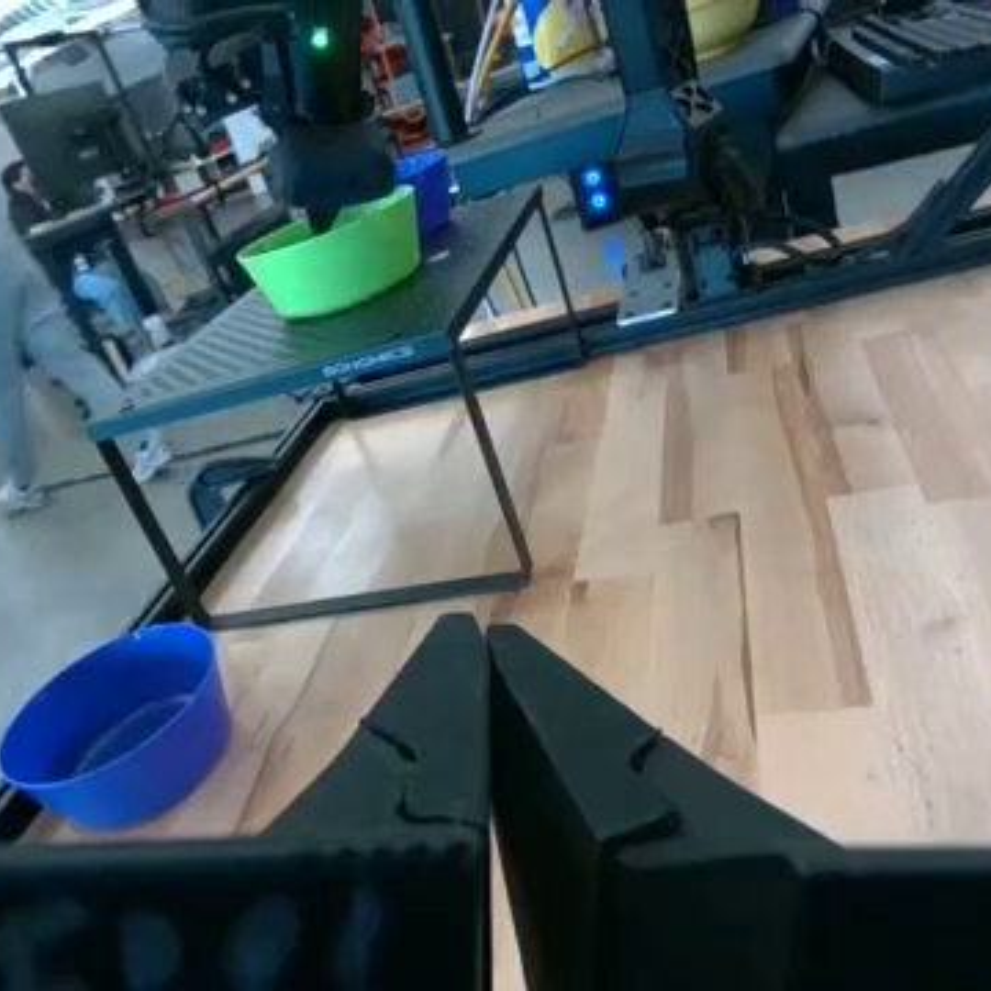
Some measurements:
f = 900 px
Suppose the blue bowl seen at column 94, row 717 gets bumped leftward in the photo. Does that move it toward the centre?
no
Suppose two copies of the blue bowl seen at column 94, row 717 slid sideways at the same speed in opposite directions. Which way, left or right, is the one that exits the photo first going?
left
